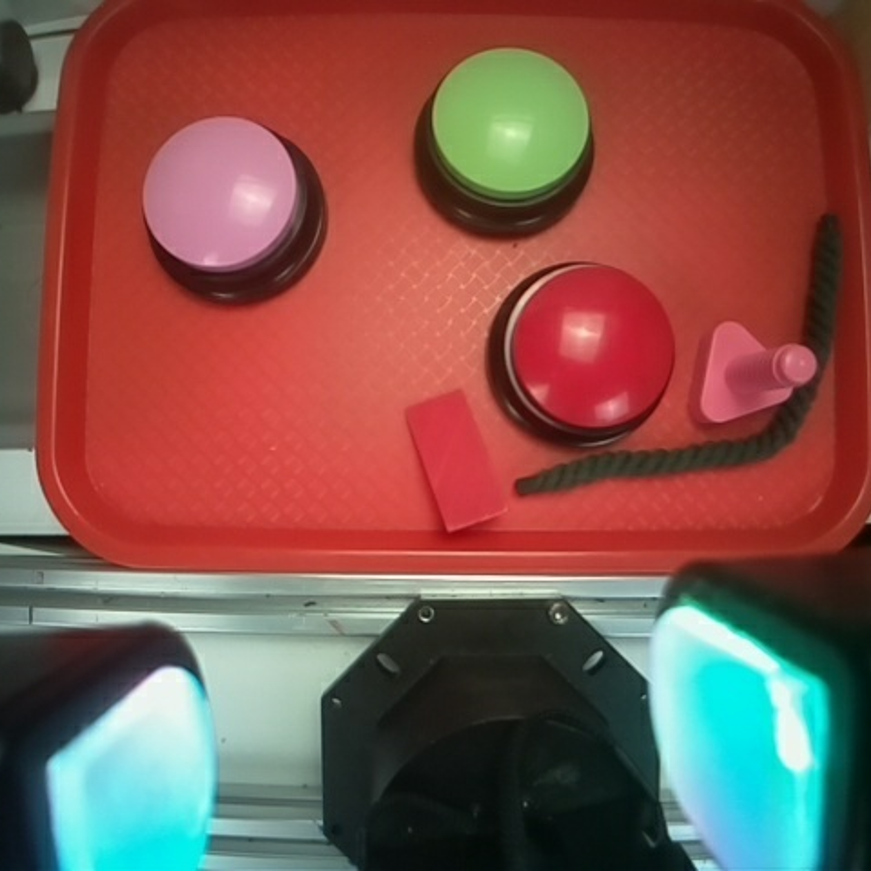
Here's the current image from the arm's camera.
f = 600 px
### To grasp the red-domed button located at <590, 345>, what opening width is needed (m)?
0.073 m

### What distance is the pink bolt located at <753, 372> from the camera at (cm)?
26.9 cm

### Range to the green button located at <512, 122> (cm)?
26.0 cm

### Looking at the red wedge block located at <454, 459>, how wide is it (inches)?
1.2 in

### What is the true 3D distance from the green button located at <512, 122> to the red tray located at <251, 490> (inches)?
8.1 in

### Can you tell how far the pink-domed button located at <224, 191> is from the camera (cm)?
25.5 cm

